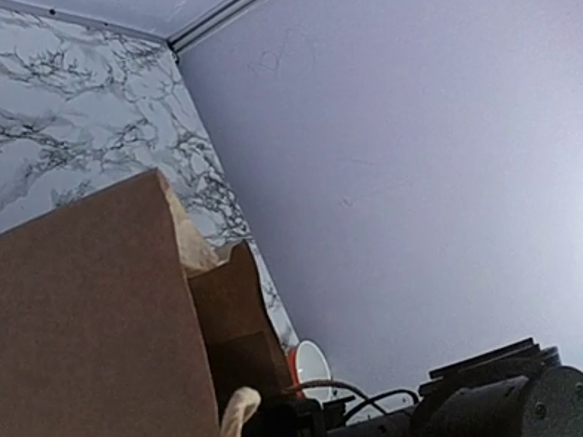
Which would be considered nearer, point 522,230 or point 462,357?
point 522,230

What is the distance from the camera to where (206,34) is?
97.9 centimetres

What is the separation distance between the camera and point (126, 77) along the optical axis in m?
0.769

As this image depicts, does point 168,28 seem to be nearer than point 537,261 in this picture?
No

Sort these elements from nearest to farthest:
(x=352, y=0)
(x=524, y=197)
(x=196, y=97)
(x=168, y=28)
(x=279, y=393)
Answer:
1. (x=279, y=393)
2. (x=524, y=197)
3. (x=352, y=0)
4. (x=168, y=28)
5. (x=196, y=97)

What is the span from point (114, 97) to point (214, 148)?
0.255 meters

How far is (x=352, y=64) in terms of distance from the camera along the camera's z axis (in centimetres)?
89.7

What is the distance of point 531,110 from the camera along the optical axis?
2.618ft

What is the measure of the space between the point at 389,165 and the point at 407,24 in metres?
0.260

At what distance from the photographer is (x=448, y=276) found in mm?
887

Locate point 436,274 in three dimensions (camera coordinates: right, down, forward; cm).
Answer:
(26.8, 10.3, 89.3)

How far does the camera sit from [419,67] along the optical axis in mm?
856

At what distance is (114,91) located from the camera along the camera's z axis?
0.726m

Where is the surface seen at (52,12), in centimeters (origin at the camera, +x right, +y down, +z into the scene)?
(-35.7, -31.6, 65.5)

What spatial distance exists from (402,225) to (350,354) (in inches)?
10.90

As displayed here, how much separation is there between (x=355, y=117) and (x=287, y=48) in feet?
0.631

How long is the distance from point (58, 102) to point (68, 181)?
11.9 centimetres

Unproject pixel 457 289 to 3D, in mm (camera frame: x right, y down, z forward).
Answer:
(306, 130, 884)

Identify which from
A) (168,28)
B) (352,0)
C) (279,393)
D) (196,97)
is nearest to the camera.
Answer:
(279,393)

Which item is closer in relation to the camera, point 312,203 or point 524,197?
point 524,197

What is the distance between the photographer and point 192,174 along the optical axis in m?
0.832

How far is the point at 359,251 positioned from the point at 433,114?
28.6cm

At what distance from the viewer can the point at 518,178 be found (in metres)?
0.822
